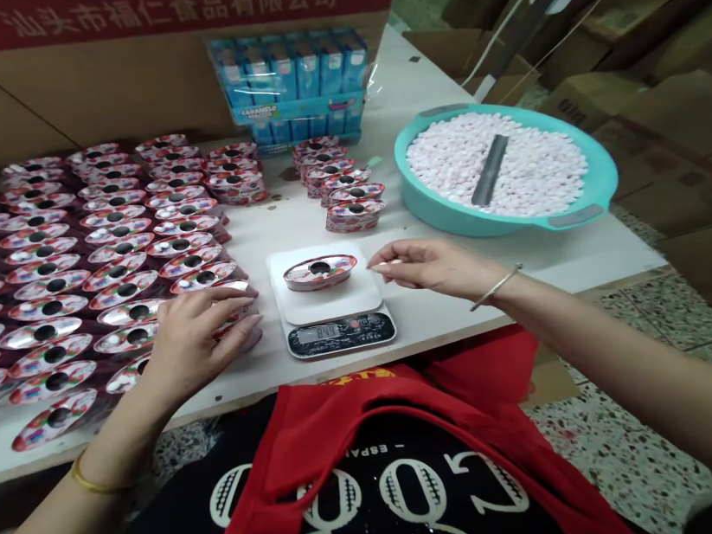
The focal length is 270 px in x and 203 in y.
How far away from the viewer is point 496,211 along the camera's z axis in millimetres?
405

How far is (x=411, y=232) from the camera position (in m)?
0.468

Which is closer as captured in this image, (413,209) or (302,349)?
(302,349)

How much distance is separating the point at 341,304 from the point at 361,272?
65 millimetres

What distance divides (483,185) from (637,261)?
1.066ft

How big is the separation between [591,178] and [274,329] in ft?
1.784

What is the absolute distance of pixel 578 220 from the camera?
386 mm

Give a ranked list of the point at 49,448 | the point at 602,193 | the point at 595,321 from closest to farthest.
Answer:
the point at 595,321 < the point at 49,448 < the point at 602,193

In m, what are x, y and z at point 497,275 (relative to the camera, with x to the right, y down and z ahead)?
(0.107, 0.009, 0.227)

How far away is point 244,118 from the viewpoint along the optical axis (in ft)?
1.308

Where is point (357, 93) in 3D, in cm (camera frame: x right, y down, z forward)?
(-0.1, -36.1, 42.7)

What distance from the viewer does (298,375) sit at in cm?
34.7

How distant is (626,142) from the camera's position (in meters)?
1.369

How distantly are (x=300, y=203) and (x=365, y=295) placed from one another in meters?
0.247

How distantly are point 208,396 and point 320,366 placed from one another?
0.498ft

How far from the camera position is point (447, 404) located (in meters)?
0.174

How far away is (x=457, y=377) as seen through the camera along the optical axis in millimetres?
435

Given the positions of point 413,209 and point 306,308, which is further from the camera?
point 413,209

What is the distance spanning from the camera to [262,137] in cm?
46.1

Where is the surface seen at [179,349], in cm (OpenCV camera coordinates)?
(-14.6, 9.1, 20.6)

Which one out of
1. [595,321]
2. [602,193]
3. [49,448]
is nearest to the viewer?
[595,321]

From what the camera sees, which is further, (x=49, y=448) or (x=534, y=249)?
(x=534, y=249)

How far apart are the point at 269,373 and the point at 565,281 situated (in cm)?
47.2
